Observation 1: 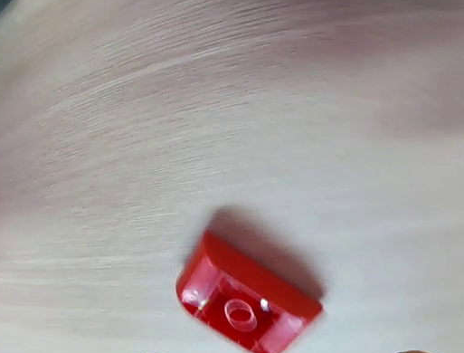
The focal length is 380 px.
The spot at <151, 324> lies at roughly 201 millimetres from the camera.
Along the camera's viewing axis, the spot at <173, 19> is 147 millimetres out.
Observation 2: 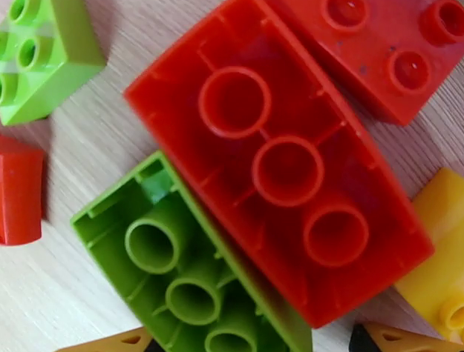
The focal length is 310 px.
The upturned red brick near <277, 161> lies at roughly 61 millimetres from the camera.
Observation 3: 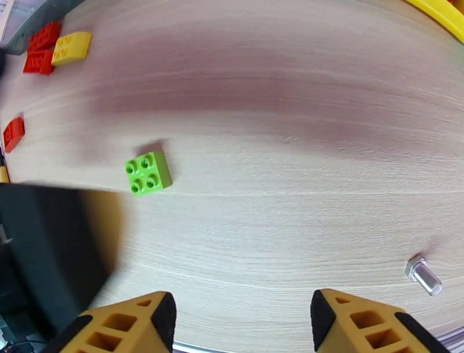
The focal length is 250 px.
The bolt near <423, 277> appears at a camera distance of 157 millimetres.
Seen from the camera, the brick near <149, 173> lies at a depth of 189 millimetres.
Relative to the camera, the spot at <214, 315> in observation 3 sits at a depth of 224 millimetres.
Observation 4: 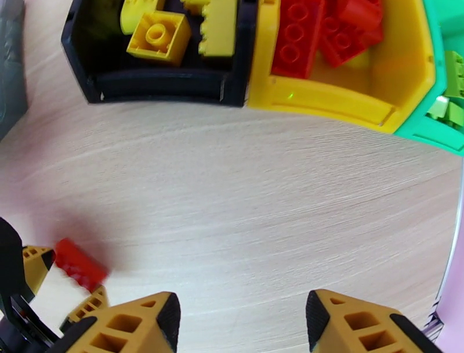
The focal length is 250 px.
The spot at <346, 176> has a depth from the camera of 202 millimetres.
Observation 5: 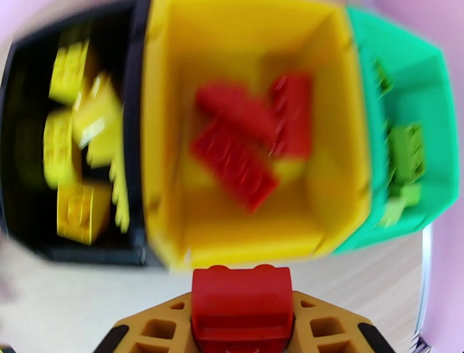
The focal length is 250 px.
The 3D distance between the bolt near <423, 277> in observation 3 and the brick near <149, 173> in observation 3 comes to 260 millimetres.
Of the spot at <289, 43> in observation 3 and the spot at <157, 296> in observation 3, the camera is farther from the spot at <289, 43> in observation 3.
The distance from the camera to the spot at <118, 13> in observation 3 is 188 millimetres.
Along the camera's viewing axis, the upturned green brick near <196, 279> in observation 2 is 65 millimetres out.
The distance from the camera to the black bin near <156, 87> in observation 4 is 144 millimetres.
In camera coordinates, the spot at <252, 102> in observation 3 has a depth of 186 millimetres.
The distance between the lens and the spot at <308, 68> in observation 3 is 174 millimetres.
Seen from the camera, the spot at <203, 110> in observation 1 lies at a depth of 155 millimetres.
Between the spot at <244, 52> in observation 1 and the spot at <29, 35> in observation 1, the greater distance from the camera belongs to the spot at <29, 35> in observation 1.
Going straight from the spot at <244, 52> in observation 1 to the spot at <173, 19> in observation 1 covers 35 millimetres.
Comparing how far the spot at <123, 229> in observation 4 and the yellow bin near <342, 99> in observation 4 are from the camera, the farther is the spot at <123, 229> in observation 4.
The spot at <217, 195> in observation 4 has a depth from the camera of 202 millimetres.
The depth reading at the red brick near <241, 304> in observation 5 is 61 millimetres.
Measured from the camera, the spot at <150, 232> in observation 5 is 111 millimetres away.
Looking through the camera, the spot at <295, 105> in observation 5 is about 163 millimetres away.
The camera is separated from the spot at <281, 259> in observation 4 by 217 millimetres.
